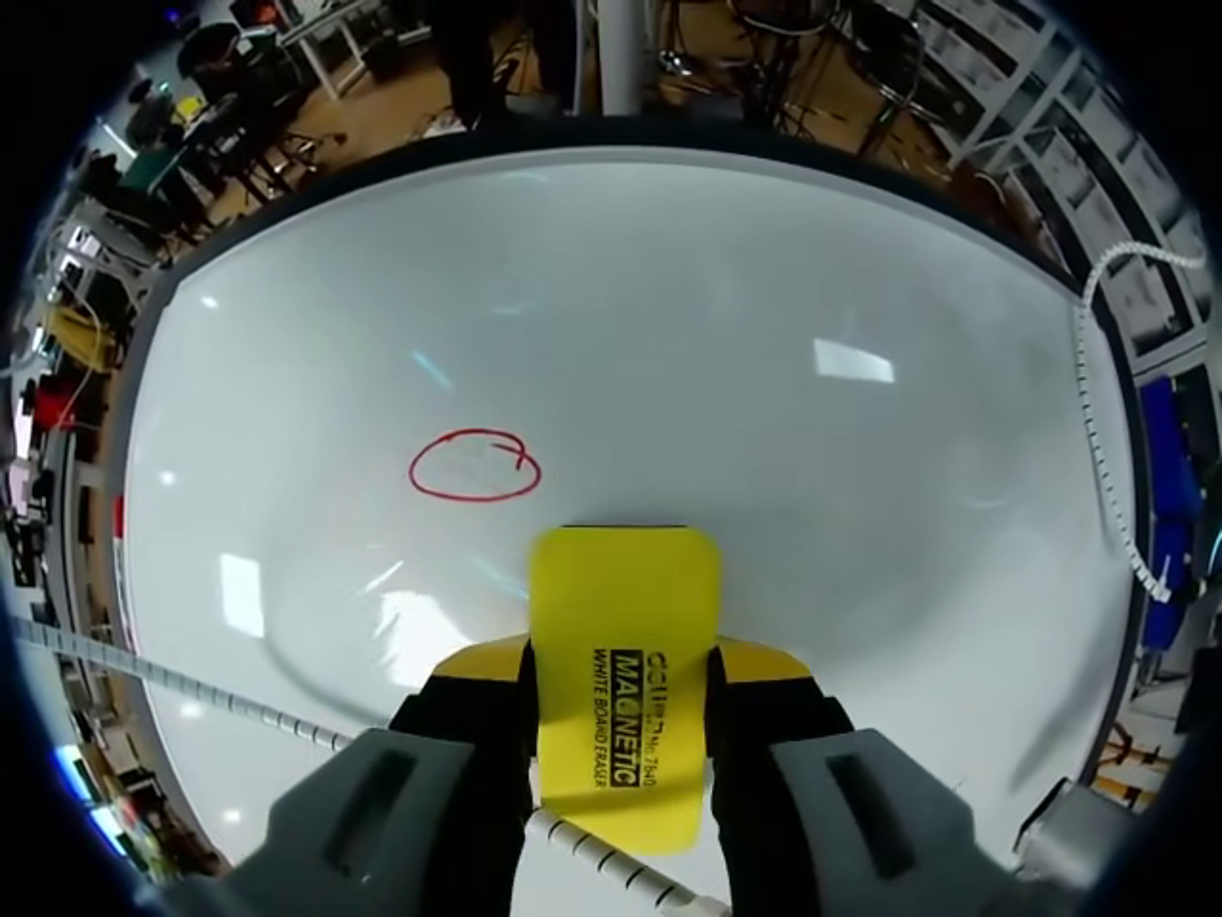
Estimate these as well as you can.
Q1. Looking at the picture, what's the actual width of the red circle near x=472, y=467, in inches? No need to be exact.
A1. 1 in

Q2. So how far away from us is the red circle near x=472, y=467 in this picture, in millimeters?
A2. 130 mm

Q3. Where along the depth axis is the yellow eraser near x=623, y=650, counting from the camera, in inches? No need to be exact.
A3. 4 in

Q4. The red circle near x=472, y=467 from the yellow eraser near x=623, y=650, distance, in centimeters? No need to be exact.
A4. 8 cm

